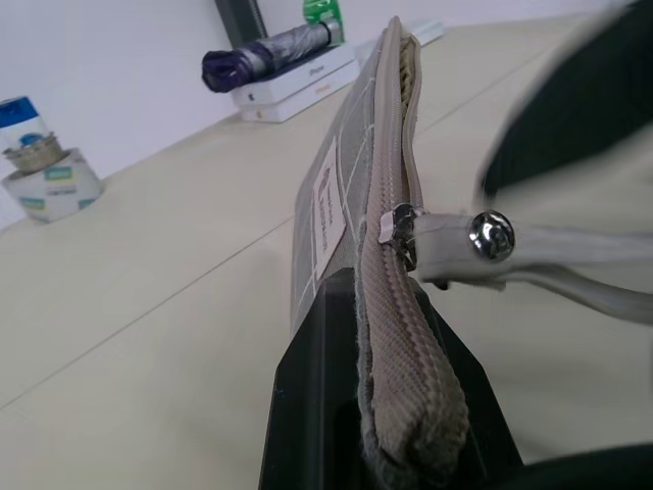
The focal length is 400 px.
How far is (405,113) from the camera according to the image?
0.109 meters

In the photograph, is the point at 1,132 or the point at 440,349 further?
the point at 1,132

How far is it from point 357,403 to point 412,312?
16 mm

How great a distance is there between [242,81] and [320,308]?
523mm

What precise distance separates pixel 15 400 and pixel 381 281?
0.842 feet

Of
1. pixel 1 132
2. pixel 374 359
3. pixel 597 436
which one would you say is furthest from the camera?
pixel 1 132

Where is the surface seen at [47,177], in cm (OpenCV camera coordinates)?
(-32.4, -8.1, 46.2)

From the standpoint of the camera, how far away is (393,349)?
61 millimetres

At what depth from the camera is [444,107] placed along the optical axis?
40.9 cm

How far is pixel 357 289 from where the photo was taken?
73 millimetres

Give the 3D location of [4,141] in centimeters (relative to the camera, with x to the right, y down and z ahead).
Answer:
(-36.3, -11.9, 44.7)

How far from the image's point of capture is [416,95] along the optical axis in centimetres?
11.7

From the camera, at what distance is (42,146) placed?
46.1 cm

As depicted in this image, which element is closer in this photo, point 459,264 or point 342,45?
point 459,264

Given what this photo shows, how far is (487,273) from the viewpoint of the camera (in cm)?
7.4

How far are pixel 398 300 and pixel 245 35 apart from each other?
3.091 ft

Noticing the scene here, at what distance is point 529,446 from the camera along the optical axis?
129mm
